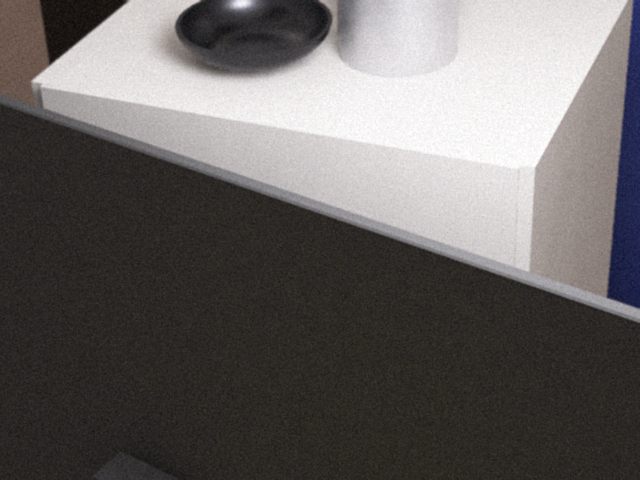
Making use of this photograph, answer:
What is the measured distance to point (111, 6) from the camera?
2.90 m

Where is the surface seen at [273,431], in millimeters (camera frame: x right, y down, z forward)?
(-24, 99, 752)

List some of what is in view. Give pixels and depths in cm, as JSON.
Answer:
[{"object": "bowl", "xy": [253, 32], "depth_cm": 97.1}]

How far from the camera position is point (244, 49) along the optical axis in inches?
37.40

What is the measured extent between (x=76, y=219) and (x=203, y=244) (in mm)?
88

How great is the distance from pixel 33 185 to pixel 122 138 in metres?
0.08

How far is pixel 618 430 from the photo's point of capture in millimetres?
612

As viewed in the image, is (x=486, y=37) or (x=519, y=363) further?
(x=486, y=37)

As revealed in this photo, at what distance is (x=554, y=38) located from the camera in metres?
0.96

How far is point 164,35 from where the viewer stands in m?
0.98

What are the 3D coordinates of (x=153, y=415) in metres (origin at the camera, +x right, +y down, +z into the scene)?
(-0.093, 0.098, 0.809)

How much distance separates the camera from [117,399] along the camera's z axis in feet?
2.70

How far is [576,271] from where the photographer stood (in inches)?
39.76

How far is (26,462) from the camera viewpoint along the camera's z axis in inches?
36.12

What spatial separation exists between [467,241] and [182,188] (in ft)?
0.73

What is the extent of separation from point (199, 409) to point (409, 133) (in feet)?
0.68

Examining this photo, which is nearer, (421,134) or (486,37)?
(421,134)
